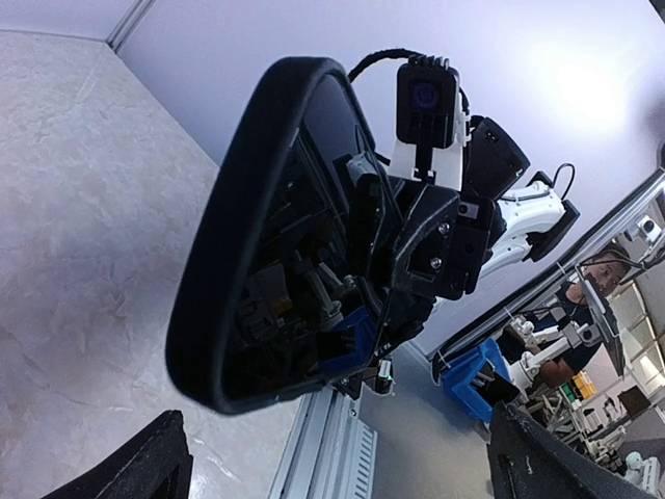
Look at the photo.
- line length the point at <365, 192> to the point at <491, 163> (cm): 20.7
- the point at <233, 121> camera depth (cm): 67.6
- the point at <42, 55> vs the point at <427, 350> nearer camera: point at <42, 55>
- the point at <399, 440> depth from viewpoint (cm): 48.3
